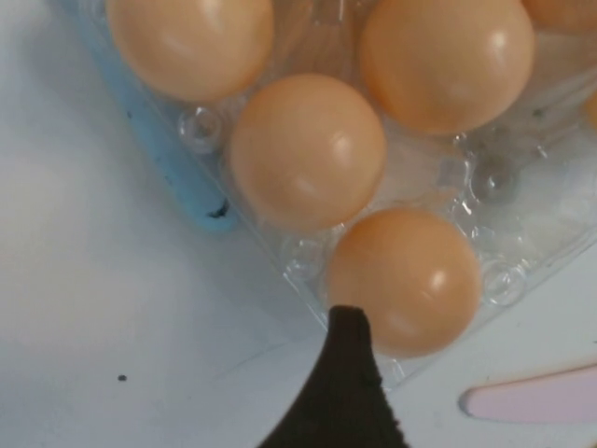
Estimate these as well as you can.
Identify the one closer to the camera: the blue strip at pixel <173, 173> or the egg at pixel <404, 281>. the egg
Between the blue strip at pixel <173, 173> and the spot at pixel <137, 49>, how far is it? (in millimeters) ~56 millimeters
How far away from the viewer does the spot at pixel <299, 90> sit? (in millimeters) ~148 millimeters
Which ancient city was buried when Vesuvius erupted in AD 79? Pompeii was buried by the eruption, along with nearby towns such as Herculaneum.
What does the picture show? Light brown eggs sit in a clear plastic box on a white surface, with a blue object and a pink object nearby and a dark gripper finger at the bottom.
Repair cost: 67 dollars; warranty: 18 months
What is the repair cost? 67 dollars
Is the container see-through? Yes, it's clear.
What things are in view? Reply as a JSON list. ["eggs", "clear plastic egg box", "blue strip-like object", "pink strip-like object", "white surface", "dark gripper finger"]
